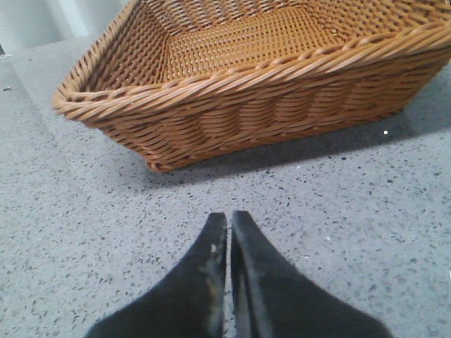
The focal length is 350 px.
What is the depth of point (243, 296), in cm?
7.4
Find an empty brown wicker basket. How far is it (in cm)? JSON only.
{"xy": [232, 105], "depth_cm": 18.4}
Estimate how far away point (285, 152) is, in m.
0.217
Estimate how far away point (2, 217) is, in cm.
21.8
